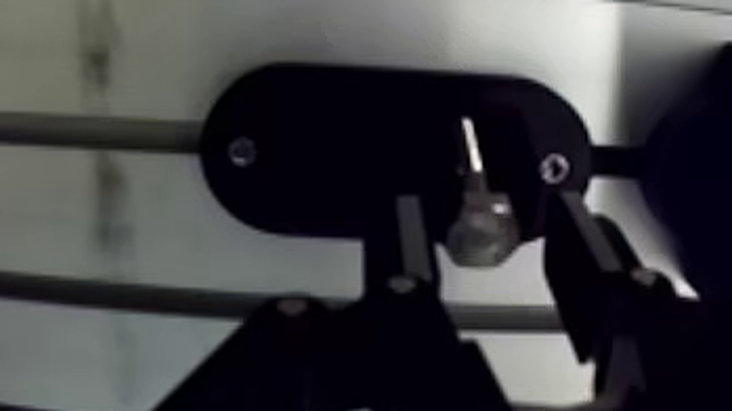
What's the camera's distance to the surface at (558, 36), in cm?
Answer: ~20.9 cm.
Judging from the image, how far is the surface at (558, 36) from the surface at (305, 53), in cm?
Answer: ~6.8 cm.
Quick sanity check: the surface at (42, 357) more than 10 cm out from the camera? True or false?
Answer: True.
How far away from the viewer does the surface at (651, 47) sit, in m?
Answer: ~0.210 m.
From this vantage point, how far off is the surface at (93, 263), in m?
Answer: ~0.227 m.
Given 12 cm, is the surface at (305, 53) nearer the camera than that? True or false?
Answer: False.
